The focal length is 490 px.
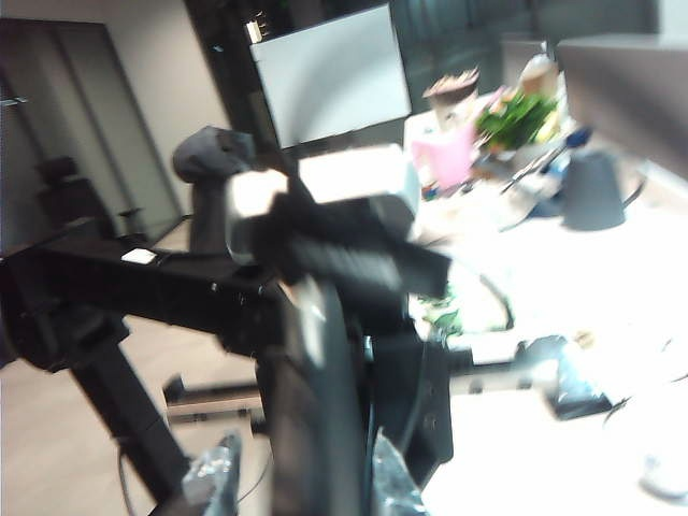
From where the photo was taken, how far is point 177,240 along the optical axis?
16.593 feet

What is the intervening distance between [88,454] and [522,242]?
79.13 inches

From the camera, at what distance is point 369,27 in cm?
407.1

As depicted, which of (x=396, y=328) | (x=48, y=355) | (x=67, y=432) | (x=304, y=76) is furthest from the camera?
(x=304, y=76)

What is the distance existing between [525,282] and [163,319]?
709 millimetres

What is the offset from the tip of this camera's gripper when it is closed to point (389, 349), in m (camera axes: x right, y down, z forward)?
(0.025, 0.001, 0.104)

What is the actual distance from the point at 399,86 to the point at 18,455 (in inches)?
143.99

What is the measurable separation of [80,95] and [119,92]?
0.60 metres

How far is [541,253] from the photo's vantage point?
3.708 ft

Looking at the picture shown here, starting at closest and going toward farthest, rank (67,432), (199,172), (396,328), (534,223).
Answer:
(396,328)
(534,223)
(199,172)
(67,432)

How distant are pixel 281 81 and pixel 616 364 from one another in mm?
4063

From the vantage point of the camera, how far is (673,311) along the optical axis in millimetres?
816

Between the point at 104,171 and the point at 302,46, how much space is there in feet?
7.47

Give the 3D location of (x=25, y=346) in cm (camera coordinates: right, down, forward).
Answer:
(-28.3, 7.9, 42.8)

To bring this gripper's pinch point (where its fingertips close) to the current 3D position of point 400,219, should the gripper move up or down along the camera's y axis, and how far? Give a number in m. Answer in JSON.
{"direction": "up", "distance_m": 0.051}

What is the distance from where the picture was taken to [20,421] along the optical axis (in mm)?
2557

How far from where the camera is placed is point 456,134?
1600mm

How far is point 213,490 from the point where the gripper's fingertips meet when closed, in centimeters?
2.0

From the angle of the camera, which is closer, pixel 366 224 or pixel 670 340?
pixel 366 224

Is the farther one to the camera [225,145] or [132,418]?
[225,145]

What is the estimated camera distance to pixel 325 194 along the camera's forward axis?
0.18 meters

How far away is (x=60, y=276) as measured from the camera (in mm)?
405

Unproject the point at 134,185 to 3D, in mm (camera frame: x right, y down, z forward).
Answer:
(-2248, -741, 5127)

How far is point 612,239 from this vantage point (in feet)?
3.60

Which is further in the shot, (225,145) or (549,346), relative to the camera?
(225,145)

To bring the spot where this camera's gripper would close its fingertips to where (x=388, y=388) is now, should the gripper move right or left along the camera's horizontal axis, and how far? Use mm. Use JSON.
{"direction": "right", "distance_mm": 25}

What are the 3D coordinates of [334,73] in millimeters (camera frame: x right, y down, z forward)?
(-132, -1577, 4229)
